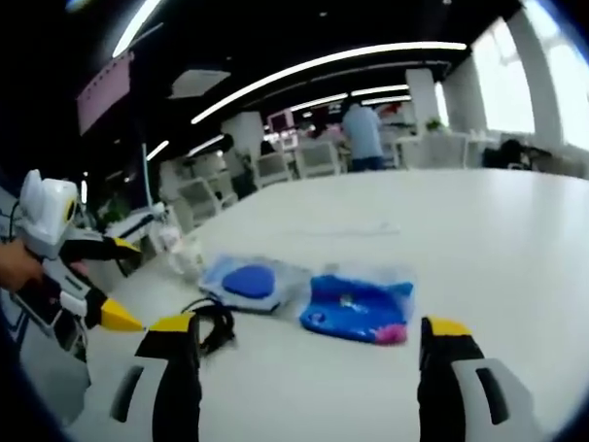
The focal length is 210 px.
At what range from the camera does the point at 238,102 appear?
184.15 inches

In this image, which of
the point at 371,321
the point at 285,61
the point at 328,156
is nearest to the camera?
the point at 371,321

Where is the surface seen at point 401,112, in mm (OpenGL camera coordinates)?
(2774, 2915, -4354)

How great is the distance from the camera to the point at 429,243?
31.4 centimetres

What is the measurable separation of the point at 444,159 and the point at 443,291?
1.607 meters

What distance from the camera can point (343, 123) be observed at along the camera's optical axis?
2.306m

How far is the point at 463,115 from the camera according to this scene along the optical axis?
314.4 centimetres

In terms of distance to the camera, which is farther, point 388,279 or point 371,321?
point 388,279

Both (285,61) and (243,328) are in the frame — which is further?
(285,61)

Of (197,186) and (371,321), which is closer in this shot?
(371,321)

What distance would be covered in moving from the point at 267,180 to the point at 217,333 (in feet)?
9.347

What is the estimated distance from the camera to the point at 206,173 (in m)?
5.146

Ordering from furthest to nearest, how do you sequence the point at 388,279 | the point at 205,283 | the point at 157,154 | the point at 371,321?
the point at 157,154 > the point at 205,283 > the point at 388,279 > the point at 371,321

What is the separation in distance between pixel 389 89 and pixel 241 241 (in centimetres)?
578.5

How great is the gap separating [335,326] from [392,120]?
574.1 cm

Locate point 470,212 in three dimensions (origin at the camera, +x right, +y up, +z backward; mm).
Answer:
(418, 25, -358)

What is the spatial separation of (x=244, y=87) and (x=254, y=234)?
429.1cm

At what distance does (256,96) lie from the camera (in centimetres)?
467.3

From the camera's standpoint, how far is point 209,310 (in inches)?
11.42

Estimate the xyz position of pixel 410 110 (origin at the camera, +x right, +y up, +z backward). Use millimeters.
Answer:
(2997, 2969, -4232)

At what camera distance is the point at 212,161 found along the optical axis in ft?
16.821

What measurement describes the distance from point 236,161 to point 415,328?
361.6 cm

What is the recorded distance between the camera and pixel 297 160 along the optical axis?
352.4 centimetres
